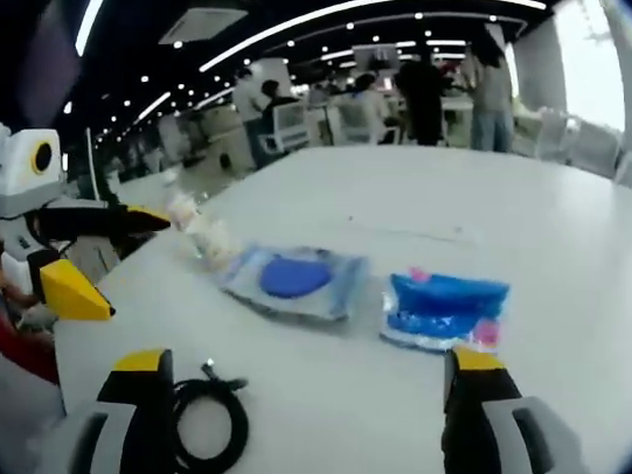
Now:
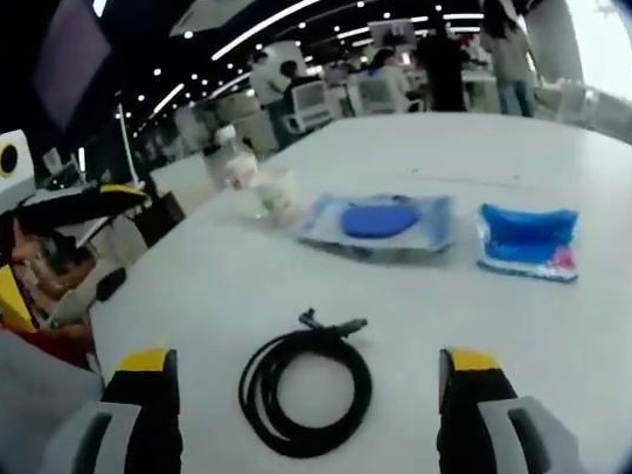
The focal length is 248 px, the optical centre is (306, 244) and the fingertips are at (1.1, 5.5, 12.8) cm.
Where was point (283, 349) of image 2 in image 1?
[186, 391]
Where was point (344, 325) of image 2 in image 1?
[231, 381]
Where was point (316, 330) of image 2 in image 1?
[212, 381]
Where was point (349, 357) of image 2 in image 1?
[233, 407]
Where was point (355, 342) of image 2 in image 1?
[241, 395]
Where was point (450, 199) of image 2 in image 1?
[365, 260]
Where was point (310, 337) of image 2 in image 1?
[207, 386]
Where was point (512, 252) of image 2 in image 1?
[422, 324]
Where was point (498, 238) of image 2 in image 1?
[408, 308]
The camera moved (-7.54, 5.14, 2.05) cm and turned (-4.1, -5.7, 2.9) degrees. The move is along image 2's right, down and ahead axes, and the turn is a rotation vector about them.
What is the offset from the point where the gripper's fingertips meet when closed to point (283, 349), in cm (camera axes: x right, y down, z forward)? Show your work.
Match in image 1: (186, 391)
Lens distortion: too large to triangulate
Depth by eye ≈ 19.8 cm
Right of the camera ≈ -2.0 cm
Down from the camera ≈ 9.0 cm
From the fingertips = (right, down, depth) - fingertips = (-2.0, 9.0, 19.8) - (1.1, 5.5, 12.8) = (-3.1, 3.5, 7.0) cm
Between the fingers? no
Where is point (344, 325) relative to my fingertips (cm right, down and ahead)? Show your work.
Match in image 1: (231, 381)
Lens distortion: too large to triangulate
Depth by eye ≈ 19.4 cm
Right of the camera ≈ 3.0 cm
Down from the camera ≈ 6.6 cm
From the fingertips = (right, down, depth) - fingertips = (3.0, 6.6, 19.4) - (1.1, 5.5, 12.8) = (1.9, 1.1, 6.6) cm
Between the fingers? no
